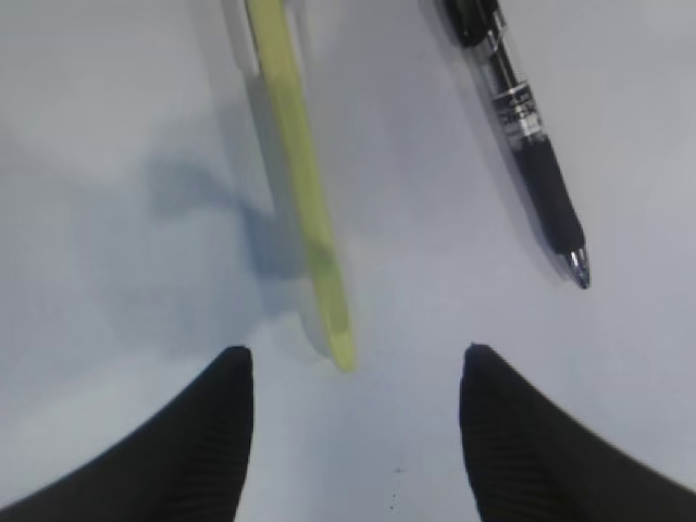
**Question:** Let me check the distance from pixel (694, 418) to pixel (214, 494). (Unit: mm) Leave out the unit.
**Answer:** 201

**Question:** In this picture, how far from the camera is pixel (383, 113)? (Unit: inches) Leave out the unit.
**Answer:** 6.4

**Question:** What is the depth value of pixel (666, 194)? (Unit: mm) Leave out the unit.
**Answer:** 190

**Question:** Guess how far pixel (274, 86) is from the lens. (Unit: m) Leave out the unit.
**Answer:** 0.147

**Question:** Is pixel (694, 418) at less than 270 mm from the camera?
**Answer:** Yes

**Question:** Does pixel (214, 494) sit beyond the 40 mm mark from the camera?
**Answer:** Yes

